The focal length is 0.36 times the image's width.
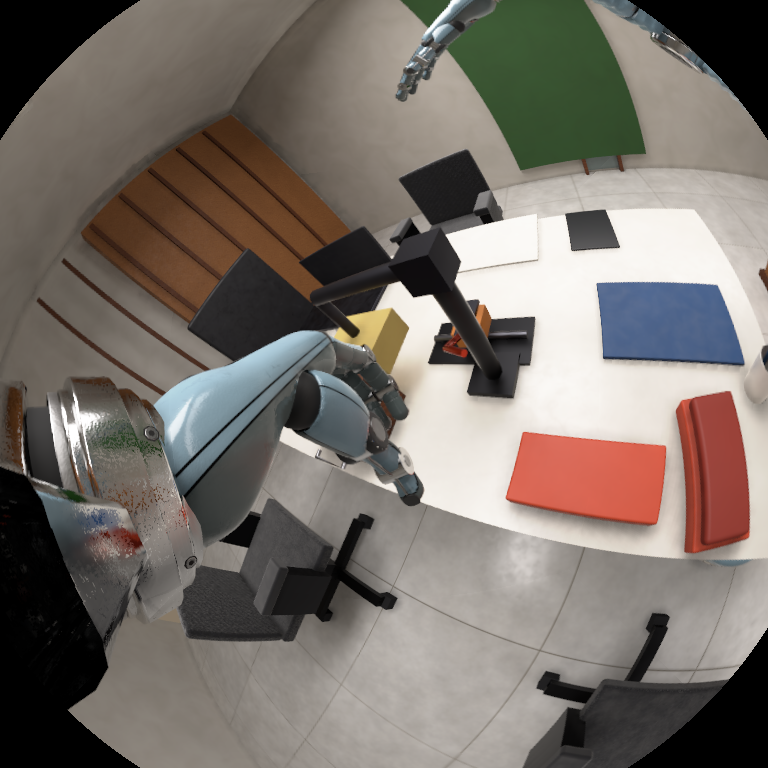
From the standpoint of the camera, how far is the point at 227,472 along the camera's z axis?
0.181 feet

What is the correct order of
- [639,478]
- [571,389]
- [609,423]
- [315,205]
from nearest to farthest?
[639,478] < [609,423] < [571,389] < [315,205]

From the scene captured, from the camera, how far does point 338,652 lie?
1.030m

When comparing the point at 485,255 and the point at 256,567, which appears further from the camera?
the point at 256,567

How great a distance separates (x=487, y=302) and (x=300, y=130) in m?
3.844

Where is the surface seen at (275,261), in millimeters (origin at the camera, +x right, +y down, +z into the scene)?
(-1320, -1490, 2930)

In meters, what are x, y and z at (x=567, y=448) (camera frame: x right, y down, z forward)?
(0.313, 0.110, 0.386)

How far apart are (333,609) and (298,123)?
16.283 feet

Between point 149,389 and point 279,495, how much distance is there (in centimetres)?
181.6

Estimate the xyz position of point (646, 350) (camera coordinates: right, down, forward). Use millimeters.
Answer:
(534, -68, 373)

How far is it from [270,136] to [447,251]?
14.307 feet

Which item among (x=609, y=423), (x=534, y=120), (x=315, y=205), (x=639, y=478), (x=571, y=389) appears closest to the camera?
(x=639, y=478)

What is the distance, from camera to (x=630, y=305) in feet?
1.410

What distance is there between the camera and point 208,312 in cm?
124.7

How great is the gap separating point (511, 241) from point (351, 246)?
700mm

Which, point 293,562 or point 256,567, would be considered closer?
point 293,562

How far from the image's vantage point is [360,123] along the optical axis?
7.271 feet

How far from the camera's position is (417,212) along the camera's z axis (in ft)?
10.799

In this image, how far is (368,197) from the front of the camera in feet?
10.838

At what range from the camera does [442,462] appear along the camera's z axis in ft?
1.887

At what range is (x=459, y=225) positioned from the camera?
1.498 m

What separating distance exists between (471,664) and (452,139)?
4204 mm

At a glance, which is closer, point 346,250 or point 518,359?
point 518,359
